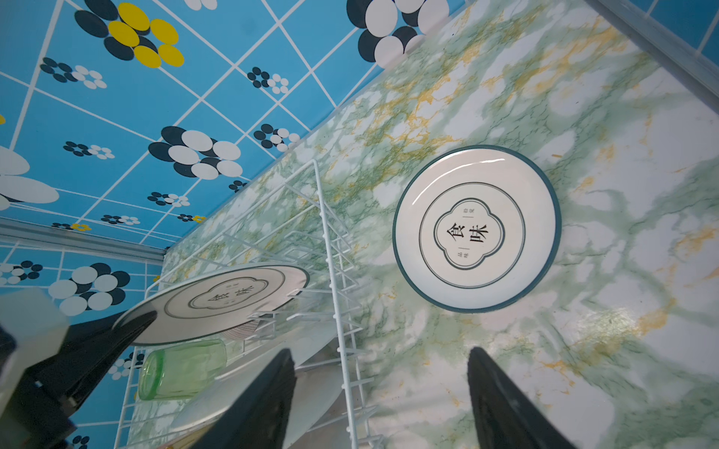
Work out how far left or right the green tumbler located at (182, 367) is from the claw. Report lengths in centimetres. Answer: Probably 29.9 centimetres left.
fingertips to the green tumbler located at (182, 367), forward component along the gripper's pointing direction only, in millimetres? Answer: 186 millimetres.
